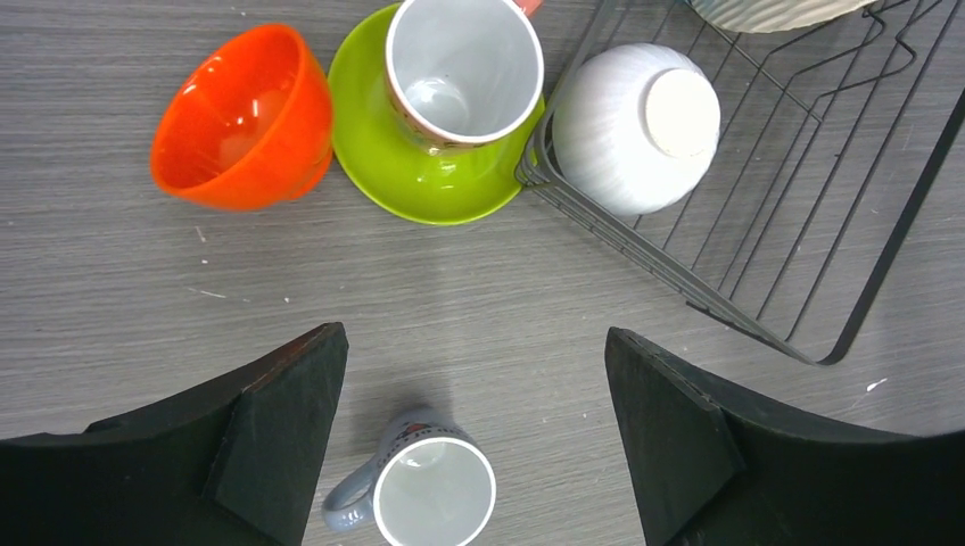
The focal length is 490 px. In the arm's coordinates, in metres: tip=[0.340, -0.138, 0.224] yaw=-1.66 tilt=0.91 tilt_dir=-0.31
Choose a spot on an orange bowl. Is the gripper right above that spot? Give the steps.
Orange bowl: at (253, 171)
Where the gripper would land: (398, 302)
Error right in the picture ≈ -0.081 m
Error up in the picture ≈ 0.070 m
Picture right, in the arm's axes = (cos(yaw), sin(yaw)) = (cos(-1.66), sin(-1.66)) = (-0.089, -0.996)
Picture up, in the arm's axes = (-sin(yaw), cos(yaw)) = (0.996, -0.089)
Move = error right × picture right + error up × picture up = -0.081 × (-0.089, -0.996) + 0.070 × (0.996, -0.089) = (0.077, 0.074) m
Target = tip + move = (0.340, -0.138) + (0.077, 0.074) = (0.417, -0.064) m
Distance to move = √(0.077² + 0.074²) = 0.107 m
Lined up (within 0.02 m)? 0.107 ≥ 0.02, so no
